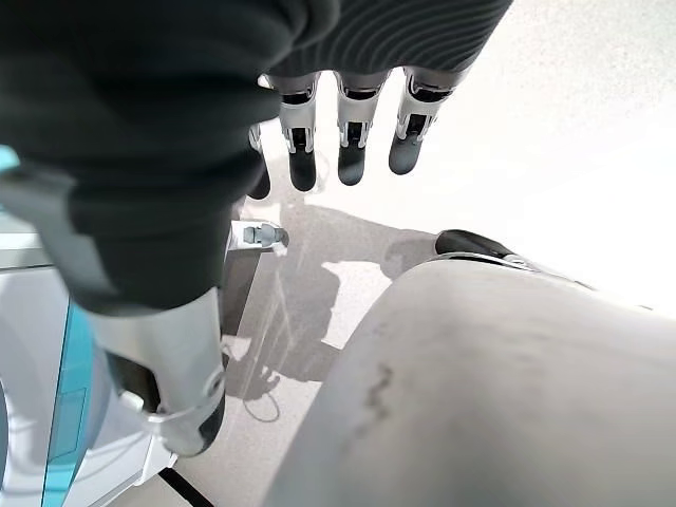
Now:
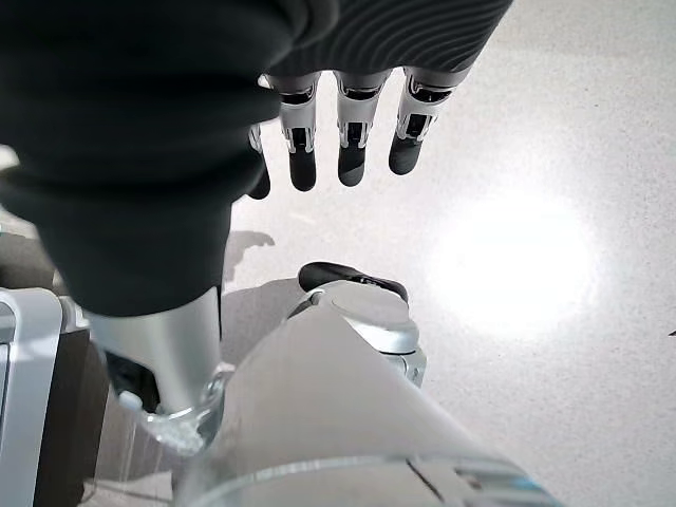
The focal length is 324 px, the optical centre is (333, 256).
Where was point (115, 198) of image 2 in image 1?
on the gripper
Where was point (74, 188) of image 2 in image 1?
on the gripper
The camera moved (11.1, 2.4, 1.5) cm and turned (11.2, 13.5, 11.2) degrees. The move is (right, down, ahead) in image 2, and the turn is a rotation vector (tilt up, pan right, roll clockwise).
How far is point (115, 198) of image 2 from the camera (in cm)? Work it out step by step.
Same point in image 1: it moves with the camera, so can't triangulate
Depth ≈ 4.8 cm
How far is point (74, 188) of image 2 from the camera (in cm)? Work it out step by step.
Same point in image 1: it moves with the camera, so can't triangulate
Depth ≈ 4.7 cm
